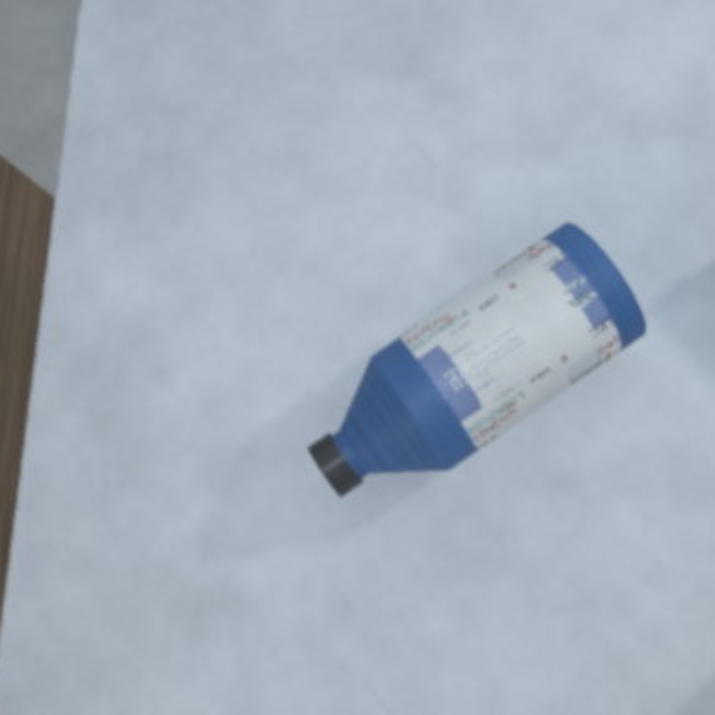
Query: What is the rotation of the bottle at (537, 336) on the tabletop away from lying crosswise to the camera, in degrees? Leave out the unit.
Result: 34
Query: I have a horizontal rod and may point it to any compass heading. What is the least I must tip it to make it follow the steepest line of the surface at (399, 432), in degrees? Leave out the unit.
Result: 36
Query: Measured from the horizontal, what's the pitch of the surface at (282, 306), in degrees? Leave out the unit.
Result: 0
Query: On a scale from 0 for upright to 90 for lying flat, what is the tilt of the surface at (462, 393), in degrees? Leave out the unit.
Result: 72
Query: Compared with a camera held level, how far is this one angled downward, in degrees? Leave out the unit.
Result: 79
